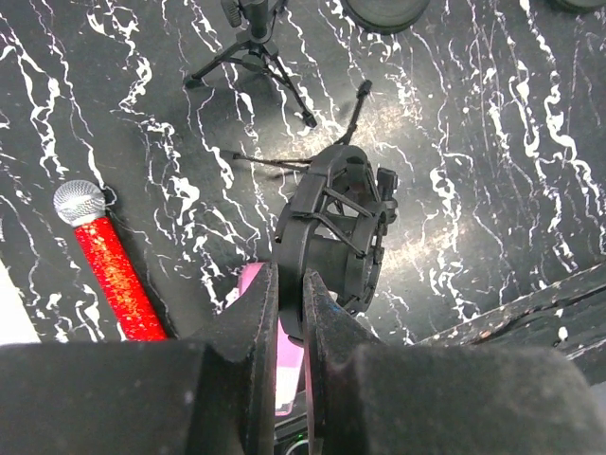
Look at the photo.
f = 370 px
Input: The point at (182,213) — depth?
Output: That's 451 millimeters.
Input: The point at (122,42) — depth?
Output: That's 433 millimeters.
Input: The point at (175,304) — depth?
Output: That's 458 millimeters.
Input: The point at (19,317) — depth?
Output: That's 447 millimeters.
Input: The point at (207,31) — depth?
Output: That's 438 millimeters.
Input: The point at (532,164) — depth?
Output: That's 475 millimeters.
